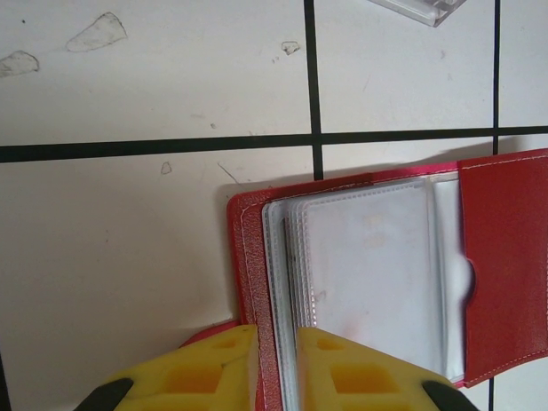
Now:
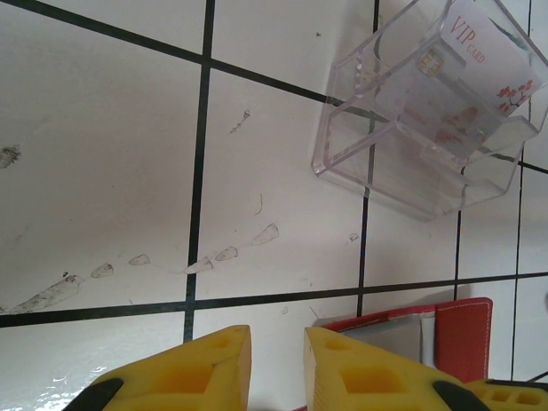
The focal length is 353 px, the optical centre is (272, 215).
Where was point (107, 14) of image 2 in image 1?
out of view
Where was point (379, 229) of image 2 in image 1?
[342, 36]
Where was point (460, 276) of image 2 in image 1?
[503, 123]
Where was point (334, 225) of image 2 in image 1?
[246, 22]
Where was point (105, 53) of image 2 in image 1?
out of view
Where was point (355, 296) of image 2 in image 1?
[307, 149]
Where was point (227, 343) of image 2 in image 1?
on the gripper
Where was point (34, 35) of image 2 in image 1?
out of view
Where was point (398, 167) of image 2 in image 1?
out of view
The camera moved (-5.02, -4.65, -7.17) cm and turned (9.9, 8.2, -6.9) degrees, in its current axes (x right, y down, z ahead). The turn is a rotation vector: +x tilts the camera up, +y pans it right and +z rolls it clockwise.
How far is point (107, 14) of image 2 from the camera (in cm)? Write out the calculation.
Match in image 1: out of view, so can't triangulate
Estimated depth ≈ 12.3 cm
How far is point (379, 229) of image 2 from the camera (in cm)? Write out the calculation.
Match in image 1: (342, 36)
Lens distortion: small
With the camera's turn undone = (342, 36) rotated by (-9.9, -8.2, 6.9) degrees = (303, 116)
Parallax in y = 116 - 229 = -113 px
Pixels from centre = 116 - 215 = -99 px
Depth = (focal length · move down - pixels from centre · move ahead) / parallax = (353 · (-4.65) - (-99) · (-7.17)) / (-113) = (-1641.45 - 709.83) / (-113) = -2351.28 / (-113) = 20.8 cm
